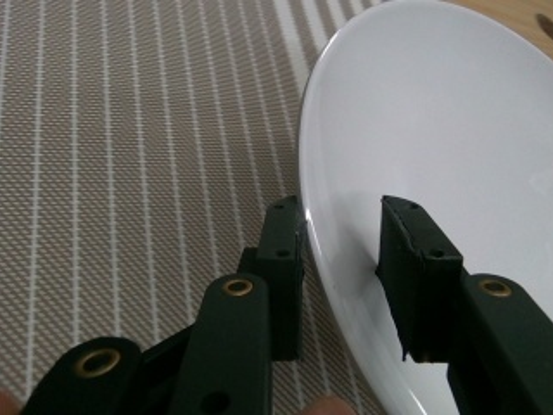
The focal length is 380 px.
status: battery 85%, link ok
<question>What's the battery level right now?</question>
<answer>The battery is at 85%.</answer>
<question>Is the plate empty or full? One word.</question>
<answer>Empty</answer>
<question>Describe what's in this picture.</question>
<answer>A black two-jaw gripper has its jaws on either side of the rim of a shiny white plate, which sits on a striped woven mat.</answer>
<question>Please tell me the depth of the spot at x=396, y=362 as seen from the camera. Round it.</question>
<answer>The spot at x=396, y=362 has a depth from the camera of 8 centimetres.</answer>
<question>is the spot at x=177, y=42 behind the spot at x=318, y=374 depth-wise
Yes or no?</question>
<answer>Yes</answer>
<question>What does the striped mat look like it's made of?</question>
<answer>Woven synthetic fibre</answer>
